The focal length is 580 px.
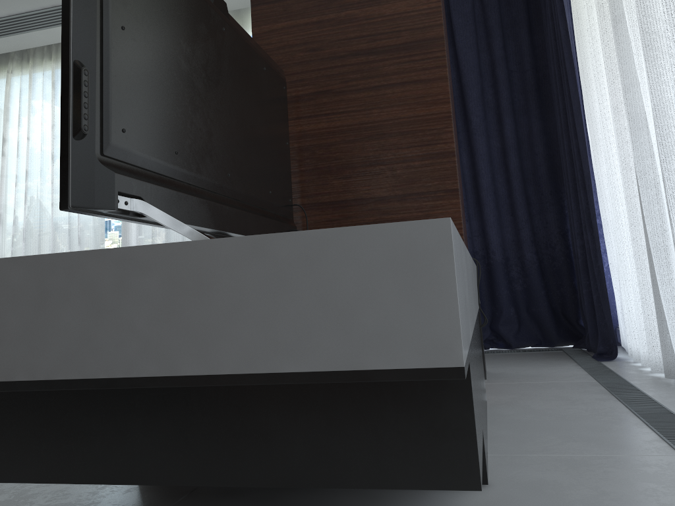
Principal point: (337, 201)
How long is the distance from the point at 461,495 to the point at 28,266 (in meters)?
0.91

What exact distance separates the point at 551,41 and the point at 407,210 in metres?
1.93

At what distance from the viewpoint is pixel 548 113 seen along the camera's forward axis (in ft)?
12.4

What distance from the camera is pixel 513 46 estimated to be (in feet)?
12.8

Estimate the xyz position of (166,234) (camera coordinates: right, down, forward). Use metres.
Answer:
(-1.25, 0.24, 4.27)

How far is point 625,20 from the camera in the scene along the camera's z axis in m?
2.35

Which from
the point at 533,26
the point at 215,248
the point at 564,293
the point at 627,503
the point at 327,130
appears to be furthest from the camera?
the point at 533,26

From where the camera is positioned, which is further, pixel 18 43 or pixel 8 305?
pixel 18 43

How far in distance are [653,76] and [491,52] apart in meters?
2.03

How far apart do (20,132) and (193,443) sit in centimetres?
462

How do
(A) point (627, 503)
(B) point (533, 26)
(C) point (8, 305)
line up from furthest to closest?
(B) point (533, 26), (A) point (627, 503), (C) point (8, 305)

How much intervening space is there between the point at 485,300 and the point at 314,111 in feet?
6.56

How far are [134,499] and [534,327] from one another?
9.51 feet

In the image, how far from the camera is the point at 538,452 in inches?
56.1

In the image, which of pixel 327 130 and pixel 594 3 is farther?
pixel 594 3

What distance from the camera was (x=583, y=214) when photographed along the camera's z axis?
3158 millimetres

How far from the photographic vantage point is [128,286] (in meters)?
0.85

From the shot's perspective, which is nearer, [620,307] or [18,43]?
[620,307]

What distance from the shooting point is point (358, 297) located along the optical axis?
0.76 meters

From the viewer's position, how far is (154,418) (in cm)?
100

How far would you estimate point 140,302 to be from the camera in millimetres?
840

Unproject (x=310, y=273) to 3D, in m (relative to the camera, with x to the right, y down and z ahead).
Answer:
(-0.04, 0.10, 0.78)

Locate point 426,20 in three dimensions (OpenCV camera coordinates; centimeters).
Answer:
(35, -71, 228)
